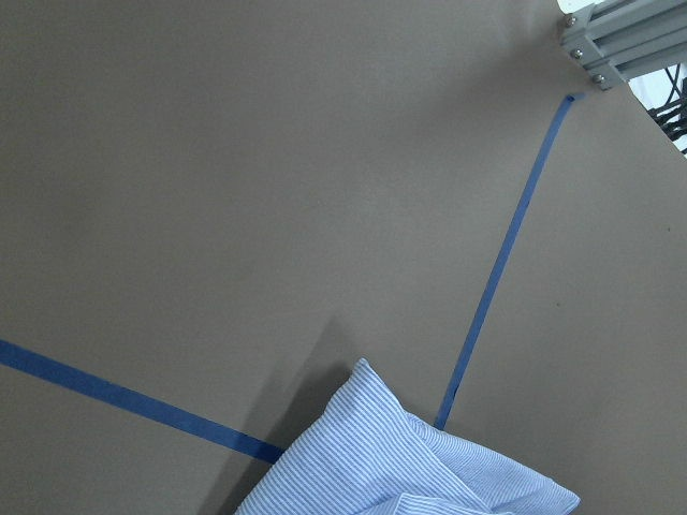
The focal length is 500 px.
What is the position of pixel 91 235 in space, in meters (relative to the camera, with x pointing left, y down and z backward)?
(0.124, -0.012, -0.246)

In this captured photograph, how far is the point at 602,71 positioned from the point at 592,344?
0.23 m

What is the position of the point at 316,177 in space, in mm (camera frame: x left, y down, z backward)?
(17, -51, -305)

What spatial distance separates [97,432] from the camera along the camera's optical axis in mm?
247

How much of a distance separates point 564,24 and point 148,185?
358mm

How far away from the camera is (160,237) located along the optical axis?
0.26 meters

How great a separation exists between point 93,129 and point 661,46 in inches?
15.51

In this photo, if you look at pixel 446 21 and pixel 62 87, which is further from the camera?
pixel 446 21

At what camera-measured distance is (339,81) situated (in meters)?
0.31

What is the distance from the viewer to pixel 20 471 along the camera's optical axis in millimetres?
232

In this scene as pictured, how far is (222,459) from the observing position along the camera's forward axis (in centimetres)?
27.8

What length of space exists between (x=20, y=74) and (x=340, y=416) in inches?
9.39

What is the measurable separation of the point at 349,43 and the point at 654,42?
23.6 centimetres

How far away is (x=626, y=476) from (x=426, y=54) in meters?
0.41

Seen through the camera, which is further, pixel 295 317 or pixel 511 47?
pixel 511 47

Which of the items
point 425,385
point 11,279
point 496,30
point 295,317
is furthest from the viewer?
point 496,30

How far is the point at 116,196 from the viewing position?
0.824 ft

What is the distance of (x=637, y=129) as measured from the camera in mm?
462

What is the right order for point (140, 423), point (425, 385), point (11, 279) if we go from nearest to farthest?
point (11, 279), point (140, 423), point (425, 385)

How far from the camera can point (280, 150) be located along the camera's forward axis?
11.58 inches

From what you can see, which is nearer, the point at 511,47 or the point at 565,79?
the point at 511,47

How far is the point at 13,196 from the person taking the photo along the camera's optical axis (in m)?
0.23

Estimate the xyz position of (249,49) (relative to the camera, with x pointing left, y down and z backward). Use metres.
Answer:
(0.054, -0.120, -0.285)
